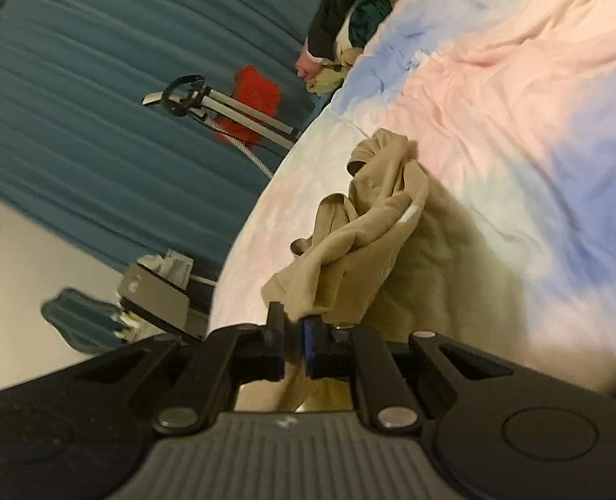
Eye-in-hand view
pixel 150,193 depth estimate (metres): 1.98
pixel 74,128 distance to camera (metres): 1.71
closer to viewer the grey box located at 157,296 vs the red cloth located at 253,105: red cloth
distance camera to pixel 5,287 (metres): 1.69
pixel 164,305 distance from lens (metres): 1.74
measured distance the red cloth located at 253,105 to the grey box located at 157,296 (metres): 1.03
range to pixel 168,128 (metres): 1.78
